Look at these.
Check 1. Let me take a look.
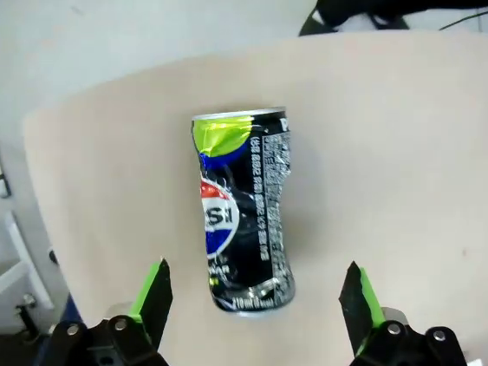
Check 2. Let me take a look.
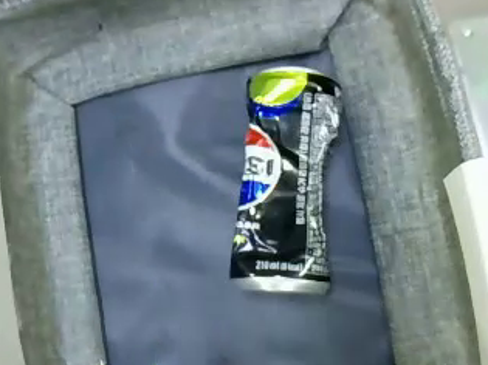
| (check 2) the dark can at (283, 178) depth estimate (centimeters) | 27 |
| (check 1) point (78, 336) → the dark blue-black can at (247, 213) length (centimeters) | 10 |
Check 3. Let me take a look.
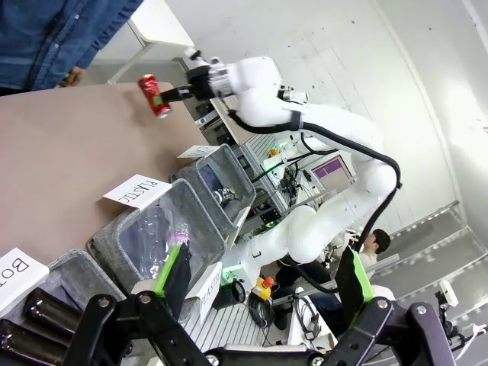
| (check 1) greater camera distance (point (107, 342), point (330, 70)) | point (330, 70) |
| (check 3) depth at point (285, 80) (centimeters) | 324 |
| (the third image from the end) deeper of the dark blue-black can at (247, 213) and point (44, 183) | point (44, 183) |
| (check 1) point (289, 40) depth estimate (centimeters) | 18 |
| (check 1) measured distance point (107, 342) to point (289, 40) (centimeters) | 19 |
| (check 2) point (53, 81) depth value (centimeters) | 32 |
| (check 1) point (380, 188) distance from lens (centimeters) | 20 |
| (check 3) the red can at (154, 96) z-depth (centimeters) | 72 |
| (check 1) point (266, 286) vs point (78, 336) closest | point (78, 336) |
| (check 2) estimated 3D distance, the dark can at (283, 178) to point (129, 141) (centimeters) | 10 |
